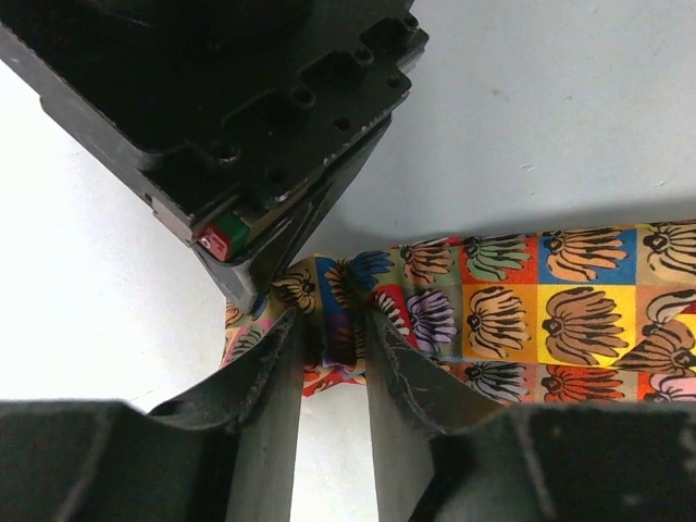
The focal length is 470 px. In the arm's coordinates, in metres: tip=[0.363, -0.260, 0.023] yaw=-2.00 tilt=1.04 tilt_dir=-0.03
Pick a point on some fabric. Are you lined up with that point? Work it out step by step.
Fabric: pixel (639, 312)
Where the gripper would land if lowered vertically: (329, 317)
Offset right in the picture ≈ 0.084 m
Offset up in the picture ≈ 0.004 m
Picture right, in the arm's axes = (cos(yaw), sin(yaw)) = (cos(-2.00), sin(-2.00)) = (-0.416, -0.909)
Picture up, in the arm's axes = (-sin(yaw), cos(yaw)) = (0.909, -0.416)
Move = offset right × picture right + offset up × picture up = 0.084 × (-0.416, -0.909) + 0.004 × (0.909, -0.416) = (-0.031, -0.078) m
New position = tip + move = (0.363, -0.260) + (-0.031, -0.078) = (0.332, -0.338) m
Length of the move = √((-0.031)² + (-0.078)²) = 0.084 m
Lined up (within 0.02 m)? 0.084 ≥ 0.02, so no
